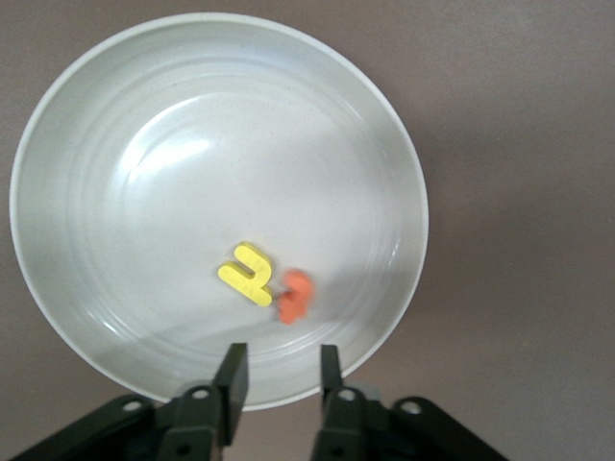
the beige plate seen at column 116, row 115 z distance from camera: 176mm.
farther of the spot at column 490, row 368 and the spot at column 162, row 289: The spot at column 490, row 368.
true distance the beige plate seen at column 116, row 115 to the spot at column 162, row 289: 93mm.
farther from lens, the spot at column 198, row 175 or the spot at column 15, row 431: The spot at column 15, row 431.
straight-line distance the spot at column 21, row 238 to the spot at column 54, row 229: 14mm.
distance camera to the spot at column 21, row 238: 173mm.
